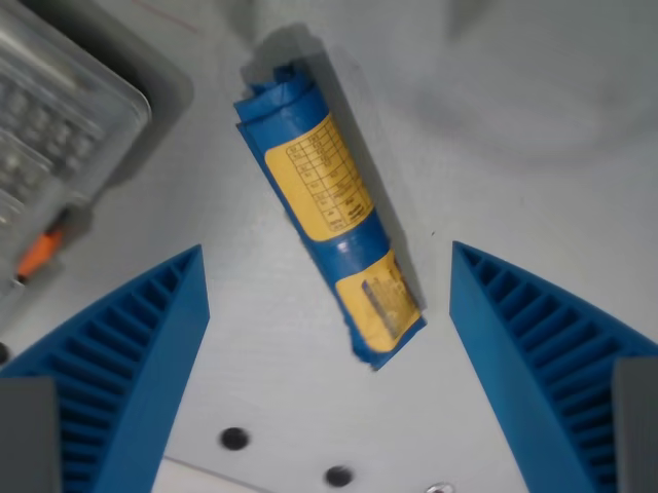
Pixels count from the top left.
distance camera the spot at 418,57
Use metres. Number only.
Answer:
0.274
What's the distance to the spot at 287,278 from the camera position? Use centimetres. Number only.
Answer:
32.0
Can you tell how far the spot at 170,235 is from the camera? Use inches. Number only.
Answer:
12.1
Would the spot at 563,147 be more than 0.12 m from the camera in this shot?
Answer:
yes
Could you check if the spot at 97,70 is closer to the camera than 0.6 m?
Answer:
yes
